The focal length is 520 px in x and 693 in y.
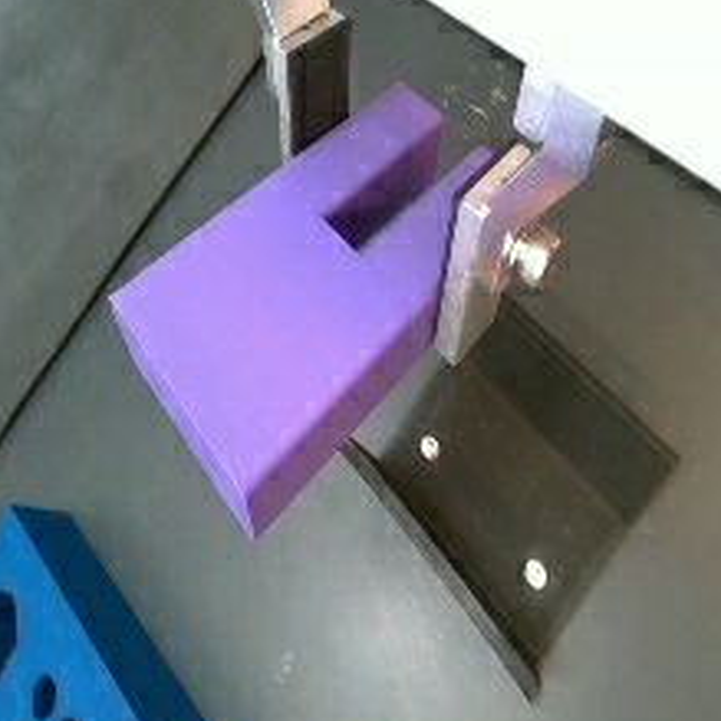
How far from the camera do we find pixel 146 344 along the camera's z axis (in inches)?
4.75

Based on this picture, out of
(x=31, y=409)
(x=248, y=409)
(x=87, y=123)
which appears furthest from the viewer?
(x=31, y=409)

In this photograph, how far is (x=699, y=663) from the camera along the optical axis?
25.2 cm

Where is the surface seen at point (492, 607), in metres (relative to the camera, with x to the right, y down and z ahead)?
(0.065, 0.092, 0.257)

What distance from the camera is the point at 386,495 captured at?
255 millimetres

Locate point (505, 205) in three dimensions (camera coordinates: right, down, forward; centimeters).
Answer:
(3.2, -2.6, 11.4)

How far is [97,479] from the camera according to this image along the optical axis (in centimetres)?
38.3

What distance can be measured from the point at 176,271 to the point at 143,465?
0.908 ft

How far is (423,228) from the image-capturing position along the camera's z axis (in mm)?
147

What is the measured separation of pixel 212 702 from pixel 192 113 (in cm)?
32.7

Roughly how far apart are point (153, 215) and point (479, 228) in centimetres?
37.6

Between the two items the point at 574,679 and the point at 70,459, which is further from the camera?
the point at 70,459

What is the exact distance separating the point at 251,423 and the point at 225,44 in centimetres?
36.6

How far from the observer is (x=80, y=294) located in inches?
16.27

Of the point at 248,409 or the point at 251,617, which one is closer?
the point at 248,409

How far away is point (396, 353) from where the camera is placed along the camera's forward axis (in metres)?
0.14

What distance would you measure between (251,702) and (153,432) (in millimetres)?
159

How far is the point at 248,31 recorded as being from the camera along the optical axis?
0.41 metres

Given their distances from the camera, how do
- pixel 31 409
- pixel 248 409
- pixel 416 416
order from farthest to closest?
pixel 31 409
pixel 416 416
pixel 248 409

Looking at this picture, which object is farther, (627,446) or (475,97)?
(475,97)

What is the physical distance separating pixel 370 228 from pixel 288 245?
38mm

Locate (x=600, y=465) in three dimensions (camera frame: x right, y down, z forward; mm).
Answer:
(124, 41, 269)

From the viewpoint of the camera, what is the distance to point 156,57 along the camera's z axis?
0.39 metres
